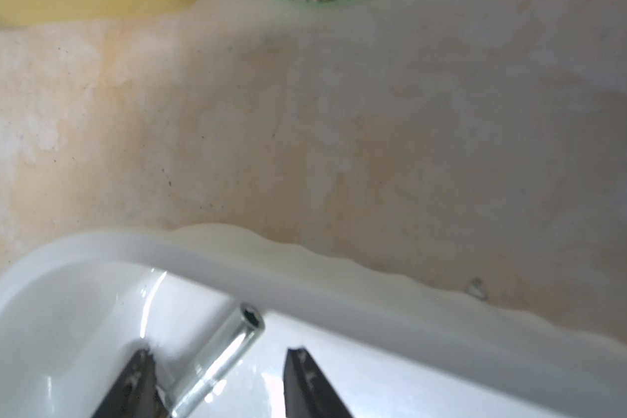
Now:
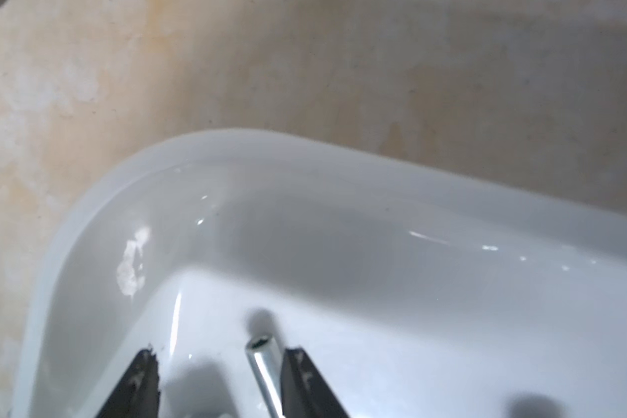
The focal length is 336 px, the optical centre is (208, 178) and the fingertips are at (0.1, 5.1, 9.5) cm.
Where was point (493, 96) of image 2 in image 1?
[438, 146]
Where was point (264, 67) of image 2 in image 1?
[212, 116]
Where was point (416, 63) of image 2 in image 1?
[359, 112]
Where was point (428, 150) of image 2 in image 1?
[374, 201]
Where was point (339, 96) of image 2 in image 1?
[285, 145]
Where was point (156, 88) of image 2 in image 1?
[112, 137]
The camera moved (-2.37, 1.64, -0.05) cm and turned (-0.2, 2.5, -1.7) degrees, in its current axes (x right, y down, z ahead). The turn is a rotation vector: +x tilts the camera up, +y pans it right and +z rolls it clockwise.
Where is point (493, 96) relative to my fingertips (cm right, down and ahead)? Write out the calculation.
Match in image 1: (438, 146)
Lens distortion: small
Without the rotation = (438, 146) rotated by (0.2, -2.5, 1.7) degrees = (418, 152)
Shift in x = 418 − 493 = -75 px
Pixels from centre = 418 − 208 = 210 px
Depth = (focal length × move right − pixels from centre × move ahead) / shift = (336 × (-2.37) − 210 × (-0.05)) / (-75) = (-796.32 − (-10.5)) / (-75) = -785.82 / (-75) = 10.5 cm
Right of the camera ≈ 8.9 cm
Down from the camera ≈ -2.4 cm
From the fingertips = (right, down, depth) − fingertips = (8.9, -2.4, 10.5) − (0.1, 5.1, 9.5) = (8.8, -7.5, 1.0) cm
Is that point where the fingertips would close? no
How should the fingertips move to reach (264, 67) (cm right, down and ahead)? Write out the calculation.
Match in image 1: (212, 116)
Lens distortion: small
Without the rotation = (212, 116) rotated by (0.2, -2.5, 1.7) degrees = (199, 115)
Shift in x = 199 − 264 = -65 px
Pixels from centre = 199 − 208 = -9 px
Depth = (focal length × move right − pixels from centre × move ahead) / shift = (336 × (-2.37) − (-9) × (-0.05)) / (-65) = (-796.32 − 0.45) / (-65) = -796.77 / (-65) = 12.3 cm
Right of the camera ≈ 2.0 cm
Down from the camera ≈ -3.7 cm
From the fingertips = (right, down, depth) − fingertips = (2.0, -3.7, 12.3) − (0.1, 5.1, 9.5) = (1.9, -8.8, 2.8) cm
Is that point where the fingertips would close? no
